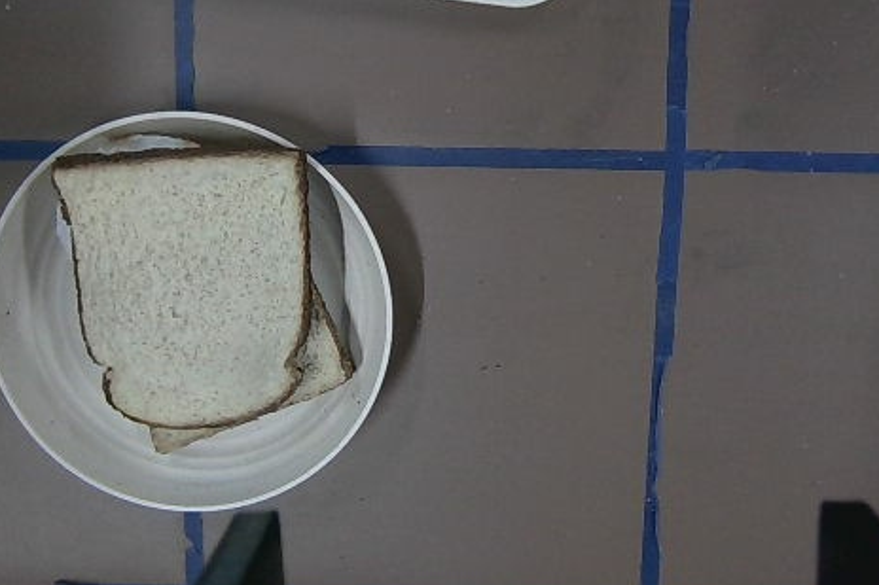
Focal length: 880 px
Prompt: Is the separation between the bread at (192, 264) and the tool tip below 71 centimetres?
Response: Yes.

